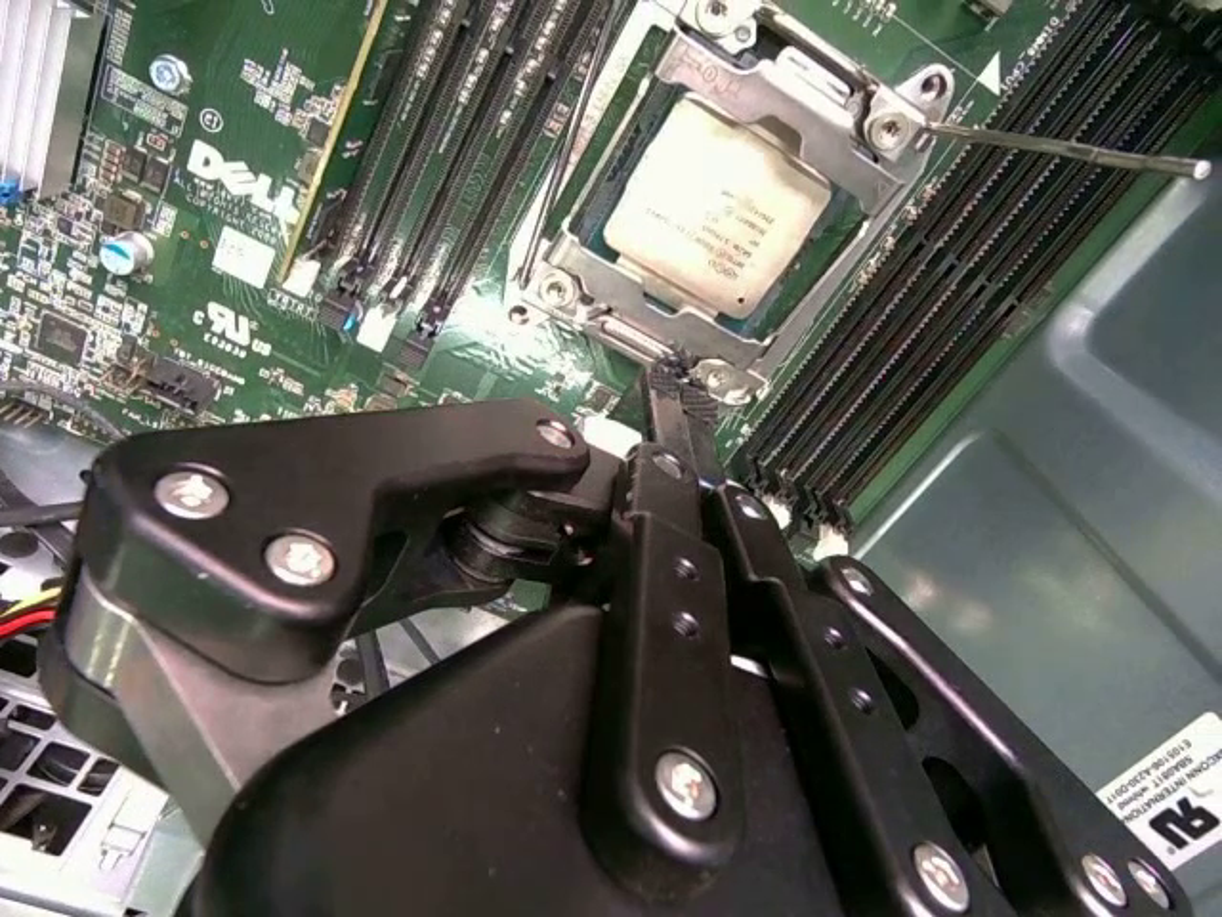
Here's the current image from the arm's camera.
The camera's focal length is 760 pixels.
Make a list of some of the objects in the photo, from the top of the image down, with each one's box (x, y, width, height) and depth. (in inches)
- green computer motherboard: [0, 0, 1218, 520]; 7.2 in
- black RAM slot: [328, 0, 142, 258]; 6.4 in
- black RAM slot: [363, 0, 189, 287]; 6.4 in
- black RAM slot: [393, 0, 199, 296]; 6.6 in
- metal CPU socket bracket: [525, 6, 430, 399]; 6.7 in
- black RAM slot: [418, 17, 180, 321]; 7.3 in
- silver capacitor: [99, 231, 56, 46]; 7.0 in

